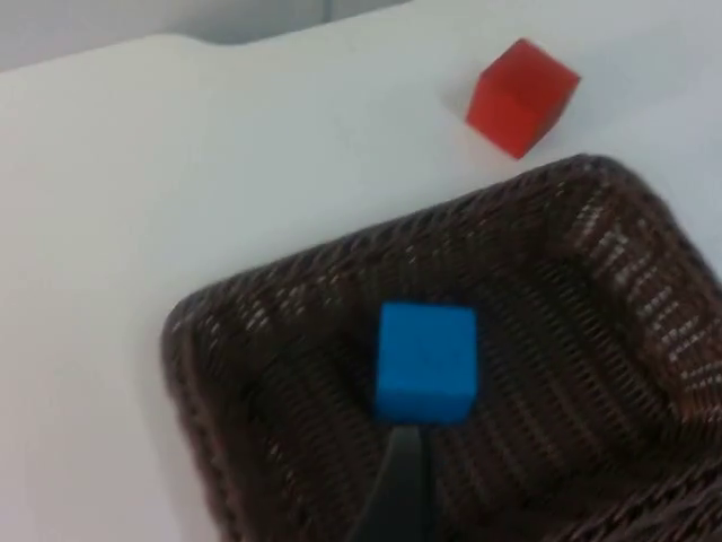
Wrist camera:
From where this photo was taken, how far away is the spot at (320, 265), in centimetres?
36.4 centimetres
Let me know the depth of the spot at (434, 36). (Unit: centimetres)
52.9 centimetres
Work out which of the spot at (678, 420) and the spot at (274, 96) is closer to the camera.
the spot at (678, 420)
Between the spot at (380, 138) and the spot at (243, 517), which is further from where the shot was taken?
the spot at (380, 138)
Is the spot at (510, 181) out past 20 centimetres from the camera?
yes
